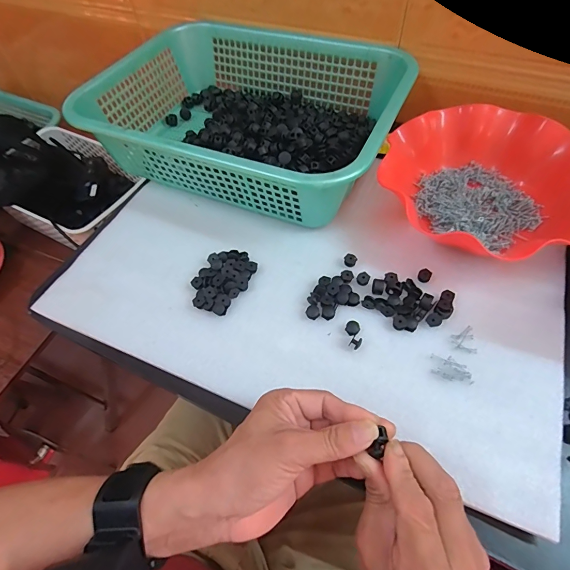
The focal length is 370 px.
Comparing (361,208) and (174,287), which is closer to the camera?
(174,287)

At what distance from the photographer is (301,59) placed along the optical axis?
543 millimetres

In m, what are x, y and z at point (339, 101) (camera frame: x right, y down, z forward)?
(0.082, -0.279, 0.556)

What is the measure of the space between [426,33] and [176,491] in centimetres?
57.3

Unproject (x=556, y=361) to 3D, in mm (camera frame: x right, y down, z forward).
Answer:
(249, 70, 334)

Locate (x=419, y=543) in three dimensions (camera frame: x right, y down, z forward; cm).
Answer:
(7.7, 14.8, 20.9)

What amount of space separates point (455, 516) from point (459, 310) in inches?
7.85

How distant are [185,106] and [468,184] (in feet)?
1.475

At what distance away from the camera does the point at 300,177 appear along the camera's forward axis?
1.138ft

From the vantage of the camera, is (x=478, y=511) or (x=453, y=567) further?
(x=478, y=511)

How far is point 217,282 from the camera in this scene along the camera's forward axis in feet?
1.293

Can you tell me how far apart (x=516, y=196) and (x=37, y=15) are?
3.722 feet

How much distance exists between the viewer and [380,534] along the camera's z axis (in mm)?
239

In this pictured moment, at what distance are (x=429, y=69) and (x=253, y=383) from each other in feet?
1.580

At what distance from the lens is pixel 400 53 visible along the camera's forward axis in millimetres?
475

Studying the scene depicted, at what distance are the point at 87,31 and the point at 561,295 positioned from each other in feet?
3.939

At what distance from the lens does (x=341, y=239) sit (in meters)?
0.431

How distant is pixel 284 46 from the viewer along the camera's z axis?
53.9 centimetres

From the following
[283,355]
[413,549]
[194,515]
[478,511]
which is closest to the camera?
[413,549]

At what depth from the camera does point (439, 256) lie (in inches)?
15.97

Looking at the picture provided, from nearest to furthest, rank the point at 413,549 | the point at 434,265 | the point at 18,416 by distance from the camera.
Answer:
the point at 413,549
the point at 434,265
the point at 18,416

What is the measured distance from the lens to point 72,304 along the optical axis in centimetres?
40.6
